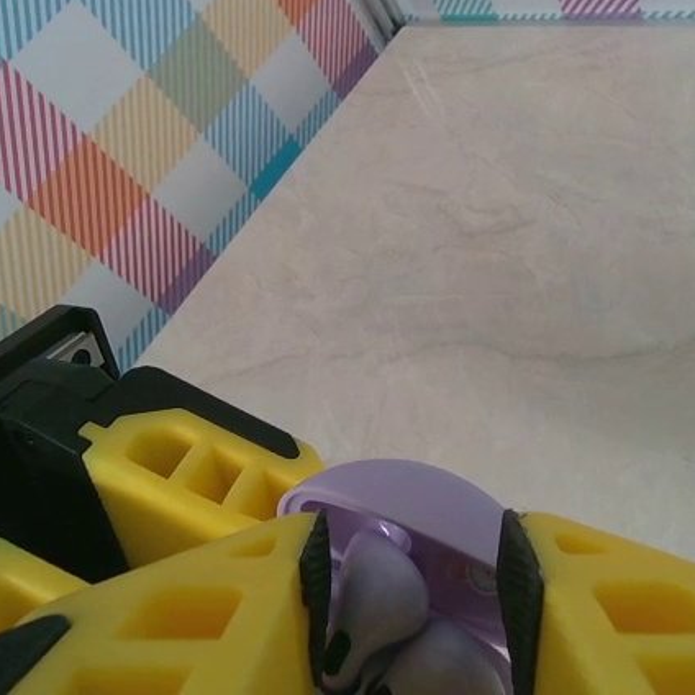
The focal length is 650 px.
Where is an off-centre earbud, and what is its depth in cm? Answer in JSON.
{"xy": [382, 597], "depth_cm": 9.3}
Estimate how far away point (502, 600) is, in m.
0.095
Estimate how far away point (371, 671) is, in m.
0.095
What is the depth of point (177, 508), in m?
0.110
